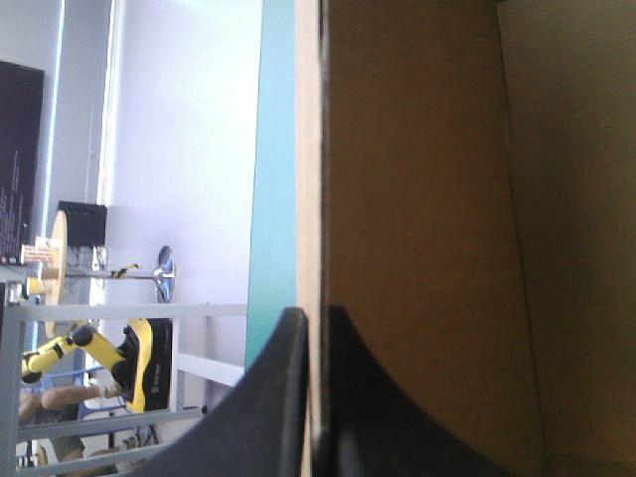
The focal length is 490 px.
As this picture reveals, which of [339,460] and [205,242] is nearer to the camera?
[339,460]

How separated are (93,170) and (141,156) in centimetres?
61.5

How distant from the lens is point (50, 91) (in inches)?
150.25

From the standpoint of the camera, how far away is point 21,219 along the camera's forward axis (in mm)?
3600

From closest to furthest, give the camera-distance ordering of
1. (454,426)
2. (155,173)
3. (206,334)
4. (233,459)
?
(233,459)
(454,426)
(206,334)
(155,173)

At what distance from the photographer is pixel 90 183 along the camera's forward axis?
383.7 cm

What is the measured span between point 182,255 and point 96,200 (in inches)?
61.03

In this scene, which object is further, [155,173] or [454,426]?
[155,173]

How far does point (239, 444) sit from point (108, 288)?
3962 millimetres

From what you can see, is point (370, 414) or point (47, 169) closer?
point (370, 414)

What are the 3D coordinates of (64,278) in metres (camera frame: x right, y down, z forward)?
(-1.357, 0.354, 2.697)

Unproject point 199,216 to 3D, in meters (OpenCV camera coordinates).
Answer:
(-0.587, 0.012, 2.524)

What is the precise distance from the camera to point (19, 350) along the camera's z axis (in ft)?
4.472

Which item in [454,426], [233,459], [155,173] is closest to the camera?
[233,459]

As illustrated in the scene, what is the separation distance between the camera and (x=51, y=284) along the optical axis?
2745mm

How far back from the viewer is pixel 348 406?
75 millimetres

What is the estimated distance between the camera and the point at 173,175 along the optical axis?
2.918m

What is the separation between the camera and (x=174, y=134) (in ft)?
9.740

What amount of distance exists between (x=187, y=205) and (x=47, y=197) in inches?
64.44

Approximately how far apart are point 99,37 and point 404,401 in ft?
14.998

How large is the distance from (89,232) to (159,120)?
3.742ft

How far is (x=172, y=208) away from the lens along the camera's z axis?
288.1cm

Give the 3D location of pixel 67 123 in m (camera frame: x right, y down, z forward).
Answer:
(-1.894, -0.693, 3.810)
